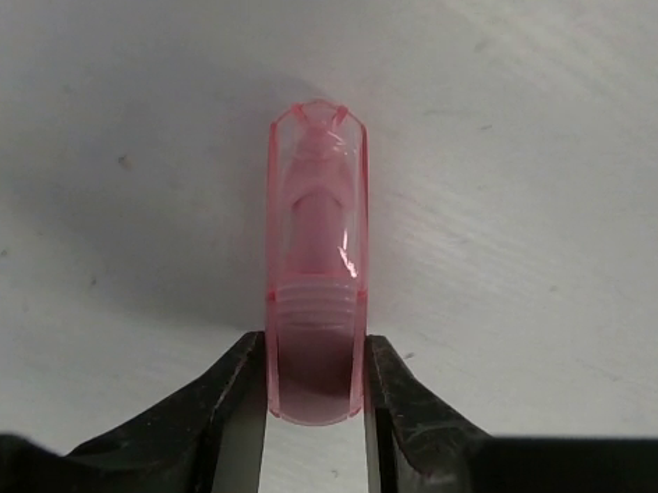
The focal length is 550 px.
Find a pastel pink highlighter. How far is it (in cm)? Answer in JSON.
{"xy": [317, 178], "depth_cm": 12.1}
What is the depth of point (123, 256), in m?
0.147
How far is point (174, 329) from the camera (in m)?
0.159
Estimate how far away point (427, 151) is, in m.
0.136
